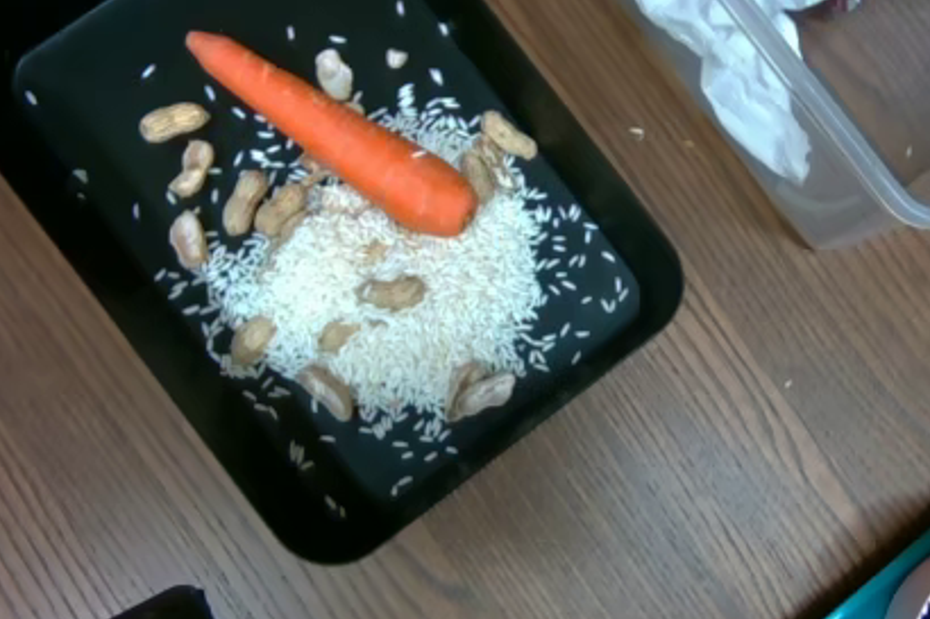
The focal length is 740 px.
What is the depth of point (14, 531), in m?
0.304
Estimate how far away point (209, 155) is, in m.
0.308
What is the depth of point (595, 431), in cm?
32.2
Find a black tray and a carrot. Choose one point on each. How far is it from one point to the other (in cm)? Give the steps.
Black tray: at (1, 7), depth ≈ 29.4 cm
Carrot: at (409, 182), depth ≈ 28.7 cm
Difference across the image ≈ 18.2 cm
Depth difference = 29.4 - 28.7 = 0.7 cm
Straight-line distance = √(difference across the image² + depth difference²) = √(18.2² + 0.7²) = 18.2 cm
